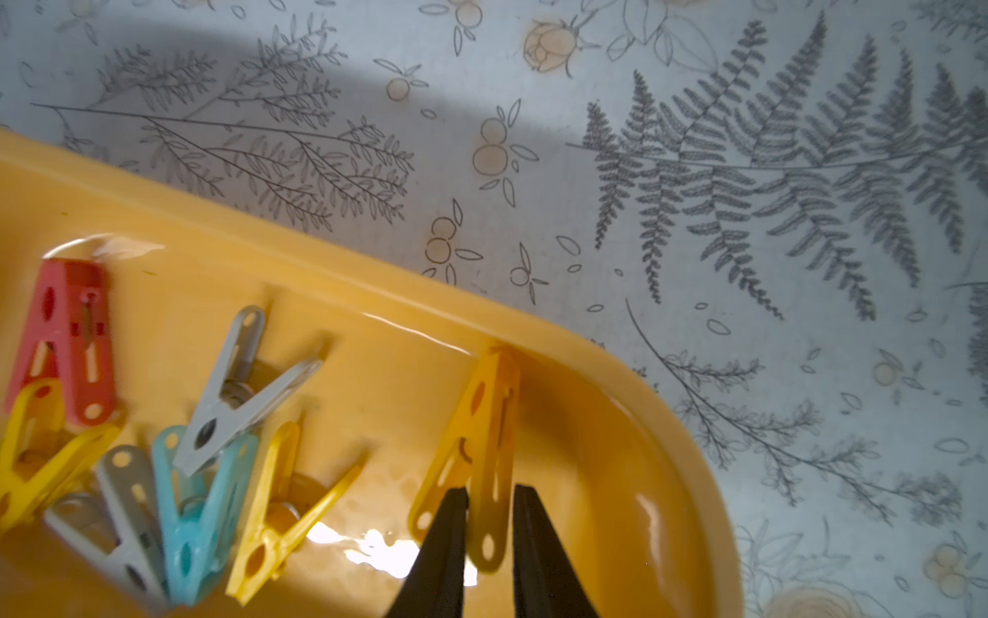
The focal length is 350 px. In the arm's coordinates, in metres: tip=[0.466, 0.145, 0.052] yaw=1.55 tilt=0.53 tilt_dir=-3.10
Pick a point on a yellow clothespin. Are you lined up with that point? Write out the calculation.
Yellow clothespin: at (475, 453)
Spot straight below the gripper: (491, 506)
Error right in the picture: about -0.004 m
Error up in the picture: about 0.014 m
Picture right, in the arm's axes = (cos(yaw), sin(yaw)) = (cos(1.55), sin(1.55)) = (0.021, 1.000)
Picture up, in the arm's axes = (-sin(yaw), cos(yaw)) = (-1.000, 0.021)
Move = error right * picture right + error up * picture up = -0.004 * (0.021, 1.000) + 0.014 * (-1.000, 0.021) = (-0.014, -0.004) m
Target = tip + move = (0.466, 0.145) + (-0.014, -0.004) = (0.452, 0.141) m
Distance to move = sqrt((-0.014)^2 + (-0.004)^2) = 0.015 m
Lined up (within 0.02 m)? 0.015 < 0.02, so yes
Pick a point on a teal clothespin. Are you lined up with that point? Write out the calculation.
Teal clothespin: at (200, 520)
Spot straight below the gripper: (491, 506)
Error right in the picture: about -0.100 m
Error up in the picture: about -0.016 m
Picture right, in the arm's axes = (cos(yaw), sin(yaw)) = (cos(1.55), sin(1.55)) = (0.021, 1.000)
Picture up, in the arm's axes = (-sin(yaw), cos(yaw)) = (-1.000, 0.021)
Move = error right * picture right + error up * picture up = -0.100 * (0.021, 1.000) + (-0.016) * (-1.000, 0.021) = (0.014, -0.100) m
Target = tip + move = (0.466, 0.145) + (0.014, -0.100) = (0.480, 0.045) m
Distance to move = sqrt(0.014^2 + (-0.100)^2) = 0.101 m
Lined up (within 0.02 m)? 0.101 >= 0.02, so no
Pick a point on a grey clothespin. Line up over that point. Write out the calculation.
Grey clothespin: at (228, 413)
Spot straight below the gripper: (491, 506)
Error right in the picture: about -0.090 m
Error up in the picture: about 0.018 m
Picture right, in the arm's axes = (cos(yaw), sin(yaw)) = (cos(1.55), sin(1.55)) = (0.021, 1.000)
Picture up, in the arm's axes = (-sin(yaw), cos(yaw)) = (-1.000, 0.021)
Move = error right * picture right + error up * picture up = -0.090 * (0.021, 1.000) + 0.018 * (-1.000, 0.021) = (-0.020, -0.090) m
Target = tip + move = (0.466, 0.145) + (-0.020, -0.090) = (0.446, 0.055) m
Distance to move = sqrt((-0.020)^2 + (-0.090)^2) = 0.092 m
Lined up already (within 0.02 m)? 0.092 >= 0.02, so no
